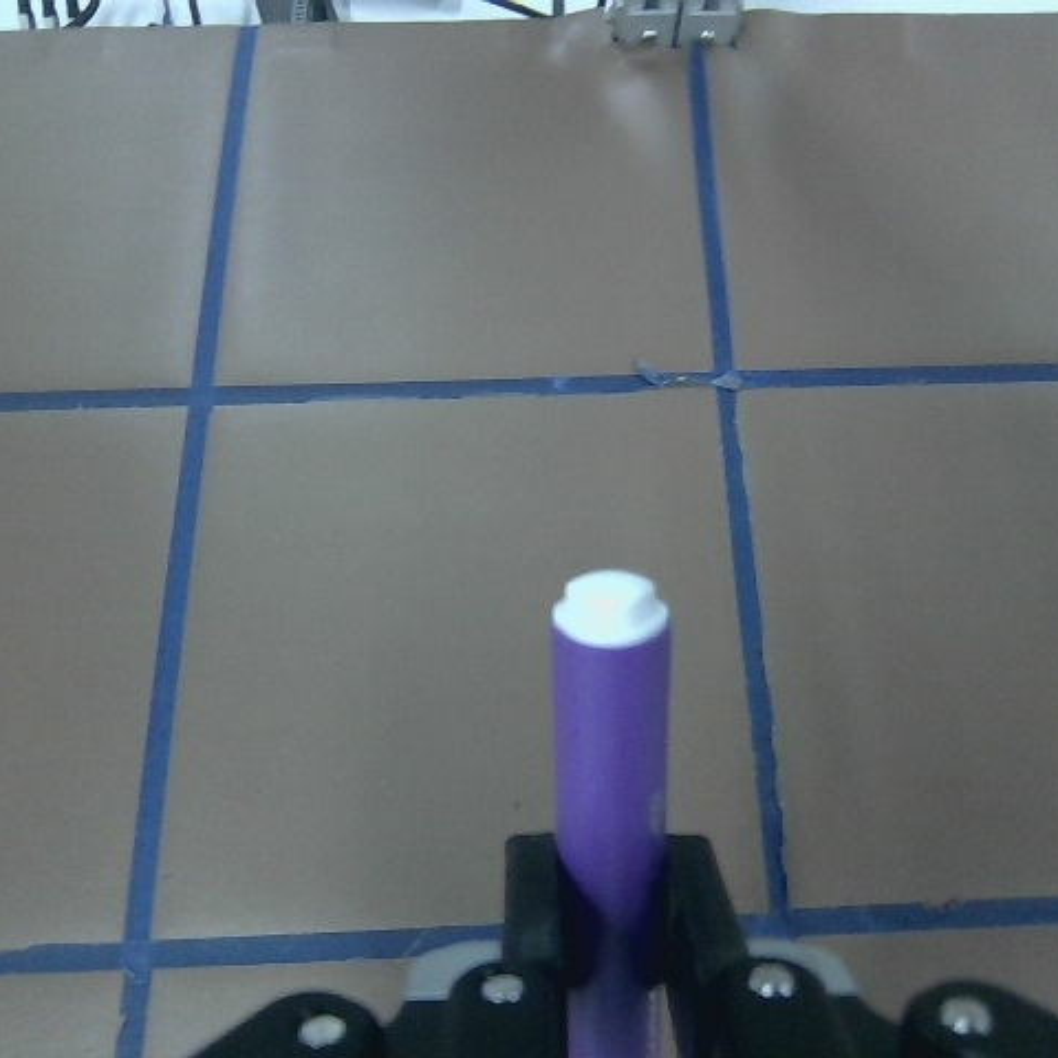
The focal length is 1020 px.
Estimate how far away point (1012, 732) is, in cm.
42.5
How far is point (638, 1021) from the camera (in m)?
0.124
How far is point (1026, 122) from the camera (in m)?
0.576
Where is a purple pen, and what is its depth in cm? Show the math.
Position in the image: (607, 618)
Edges: (558, 814), (664, 814)
Size in the image = 664 - 558 = 106 px
True size: about 1.5 cm
Distance from the camera = focal length * true size / size in the image = 1020 * 1.5 / 106 = 14.4 cm
